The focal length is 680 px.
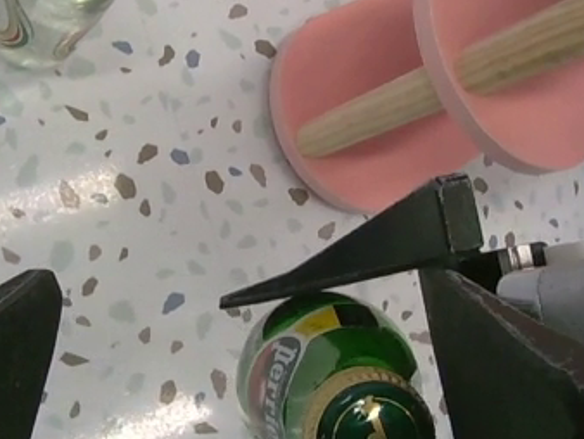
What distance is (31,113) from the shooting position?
445 millimetres

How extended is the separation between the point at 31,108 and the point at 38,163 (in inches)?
1.52

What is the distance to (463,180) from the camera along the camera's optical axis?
0.178m

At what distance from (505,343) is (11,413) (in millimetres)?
86

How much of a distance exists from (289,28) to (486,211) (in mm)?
272

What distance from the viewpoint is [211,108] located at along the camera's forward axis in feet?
1.719

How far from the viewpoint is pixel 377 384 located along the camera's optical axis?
0.582 feet

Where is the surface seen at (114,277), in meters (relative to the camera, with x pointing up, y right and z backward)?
(-0.039, -0.121, -0.460)

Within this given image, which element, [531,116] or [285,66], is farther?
[285,66]

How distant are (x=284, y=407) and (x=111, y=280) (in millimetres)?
293

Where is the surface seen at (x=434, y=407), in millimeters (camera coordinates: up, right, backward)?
(-161, 123, -594)

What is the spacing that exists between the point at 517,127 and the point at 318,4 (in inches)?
10.25

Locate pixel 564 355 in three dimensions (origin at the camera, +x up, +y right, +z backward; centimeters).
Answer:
(-1.9, 3.8, -9.7)

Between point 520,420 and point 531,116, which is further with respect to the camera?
point 531,116

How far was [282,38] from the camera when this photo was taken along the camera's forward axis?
0.573 m

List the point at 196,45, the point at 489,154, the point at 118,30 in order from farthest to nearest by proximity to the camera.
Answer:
the point at 196,45 → the point at 118,30 → the point at 489,154

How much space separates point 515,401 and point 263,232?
436 mm

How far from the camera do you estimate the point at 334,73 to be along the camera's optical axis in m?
0.554

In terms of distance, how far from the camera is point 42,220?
1.438ft

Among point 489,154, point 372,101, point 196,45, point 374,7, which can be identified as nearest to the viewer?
point 489,154

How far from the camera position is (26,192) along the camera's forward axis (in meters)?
0.435

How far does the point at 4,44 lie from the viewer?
40.9cm
